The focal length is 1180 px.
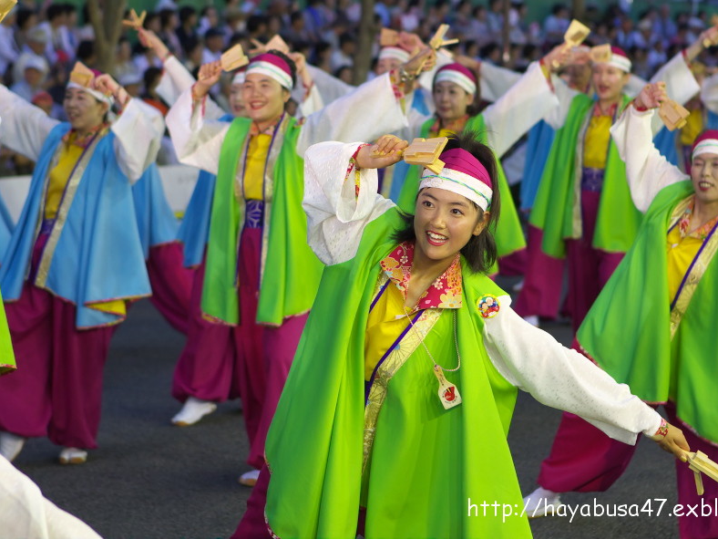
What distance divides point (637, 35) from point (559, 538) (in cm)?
1621

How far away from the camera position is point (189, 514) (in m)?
4.18

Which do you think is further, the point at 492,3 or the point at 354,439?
the point at 492,3

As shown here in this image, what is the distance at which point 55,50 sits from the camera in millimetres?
11209

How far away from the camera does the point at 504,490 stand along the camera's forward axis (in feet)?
8.80

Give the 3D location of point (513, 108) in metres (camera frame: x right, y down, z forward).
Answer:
(0.76, -0.79, 5.83)

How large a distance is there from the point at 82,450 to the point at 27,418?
291 millimetres

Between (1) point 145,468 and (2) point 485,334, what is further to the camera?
(1) point 145,468

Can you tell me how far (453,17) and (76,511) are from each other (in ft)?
45.2

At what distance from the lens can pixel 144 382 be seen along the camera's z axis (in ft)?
20.8

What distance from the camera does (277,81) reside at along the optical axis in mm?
4818

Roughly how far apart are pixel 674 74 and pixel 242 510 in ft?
13.2

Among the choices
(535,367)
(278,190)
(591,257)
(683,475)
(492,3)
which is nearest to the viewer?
(535,367)

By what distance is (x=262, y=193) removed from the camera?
4692 millimetres

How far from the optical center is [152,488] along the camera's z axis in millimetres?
4499

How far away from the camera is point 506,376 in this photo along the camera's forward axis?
110 inches

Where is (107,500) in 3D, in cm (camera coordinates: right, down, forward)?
(-92, 85, 434)

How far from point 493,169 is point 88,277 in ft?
7.94

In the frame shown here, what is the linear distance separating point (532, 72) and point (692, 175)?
1.86m

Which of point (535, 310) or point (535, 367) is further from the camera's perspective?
point (535, 310)

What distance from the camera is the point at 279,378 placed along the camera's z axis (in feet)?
14.7

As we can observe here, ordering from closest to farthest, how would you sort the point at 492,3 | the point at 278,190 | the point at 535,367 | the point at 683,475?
the point at 535,367 → the point at 683,475 → the point at 278,190 → the point at 492,3

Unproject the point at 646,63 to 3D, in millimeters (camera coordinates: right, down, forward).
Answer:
(4365, -3128, 18075)
